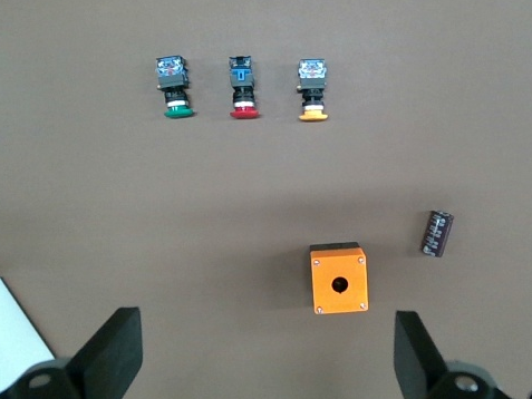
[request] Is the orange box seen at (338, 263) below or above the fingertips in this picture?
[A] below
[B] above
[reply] B
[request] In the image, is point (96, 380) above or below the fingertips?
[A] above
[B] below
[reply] B
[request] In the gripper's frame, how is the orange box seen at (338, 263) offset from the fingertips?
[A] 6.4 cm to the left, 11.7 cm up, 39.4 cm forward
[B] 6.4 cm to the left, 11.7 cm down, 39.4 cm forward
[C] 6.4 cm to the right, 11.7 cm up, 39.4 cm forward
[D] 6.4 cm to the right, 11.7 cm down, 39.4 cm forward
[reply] D
